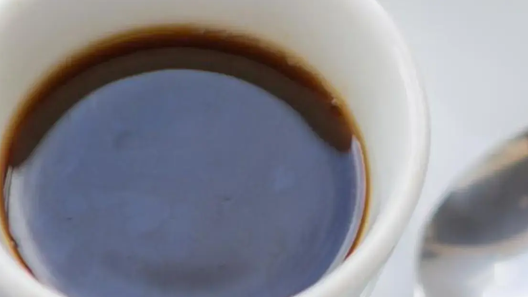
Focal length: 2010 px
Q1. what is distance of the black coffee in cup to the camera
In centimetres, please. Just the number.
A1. 26.8

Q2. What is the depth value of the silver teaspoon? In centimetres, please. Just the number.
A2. 27.9

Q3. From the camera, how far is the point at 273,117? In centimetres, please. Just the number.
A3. 27.4

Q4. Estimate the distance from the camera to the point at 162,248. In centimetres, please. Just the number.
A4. 26.3

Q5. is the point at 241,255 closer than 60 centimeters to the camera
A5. yes

